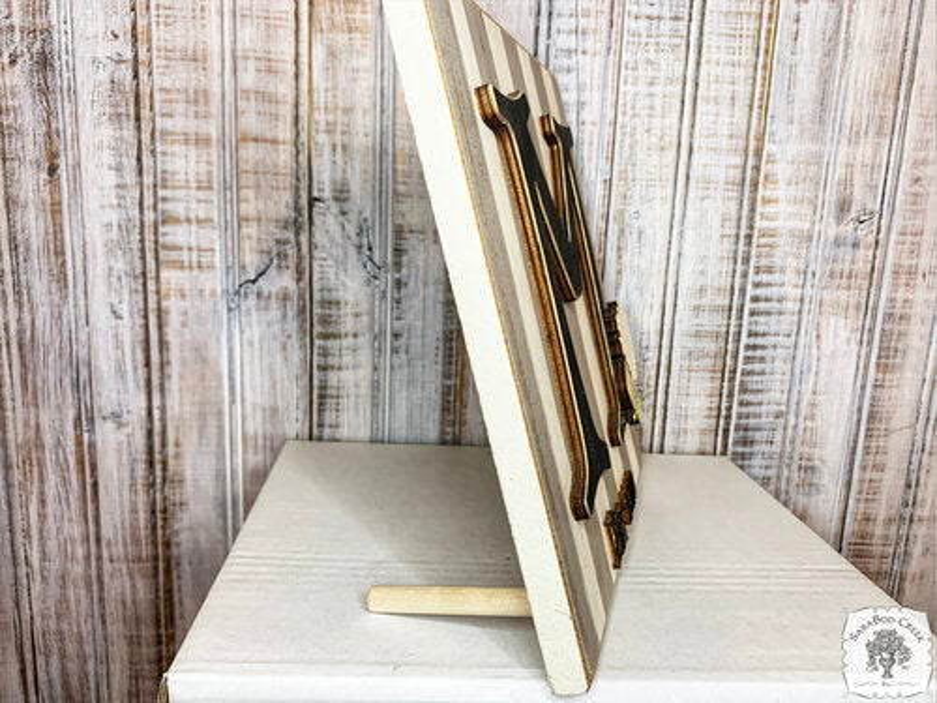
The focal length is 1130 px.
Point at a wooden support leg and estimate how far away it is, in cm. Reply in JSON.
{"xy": [448, 600], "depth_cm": 37.5}
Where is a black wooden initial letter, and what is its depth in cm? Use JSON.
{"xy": [551, 272], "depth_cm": 36.6}
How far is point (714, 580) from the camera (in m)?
0.41
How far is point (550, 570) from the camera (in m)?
0.33
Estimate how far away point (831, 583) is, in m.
0.41
